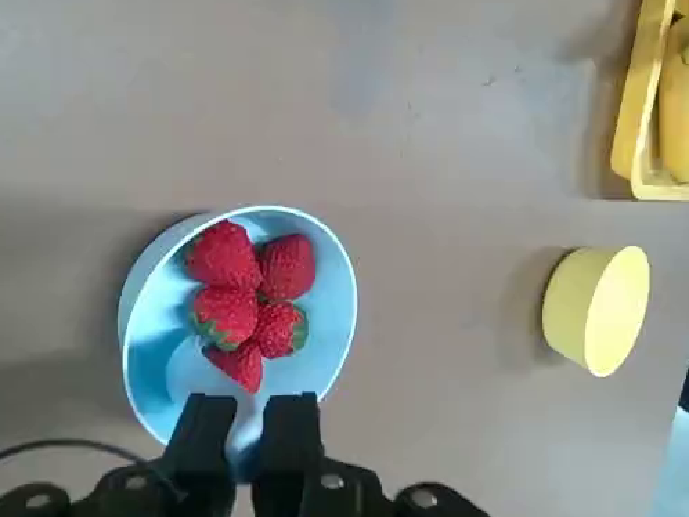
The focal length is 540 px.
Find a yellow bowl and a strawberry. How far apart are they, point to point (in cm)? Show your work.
Yellow bowl: at (619, 281), depth ≈ 49.4 cm
Strawberry: at (219, 256), depth ≈ 23.3 cm
Difference in the image plane ≈ 34.0 cm
Depth difference = 49.4 − 23.3 = 26.1 cm
Total distance = √(difference in the image plane² + depth difference²) = √(34.0² + 26.1²) = 42.9 cm
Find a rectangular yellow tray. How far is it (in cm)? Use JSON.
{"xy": [634, 148], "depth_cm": 46.2}
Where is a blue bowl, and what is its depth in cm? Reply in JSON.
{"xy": [161, 328], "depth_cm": 24.8}
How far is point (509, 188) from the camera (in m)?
0.414
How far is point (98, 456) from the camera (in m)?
0.260
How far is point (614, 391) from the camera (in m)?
0.622
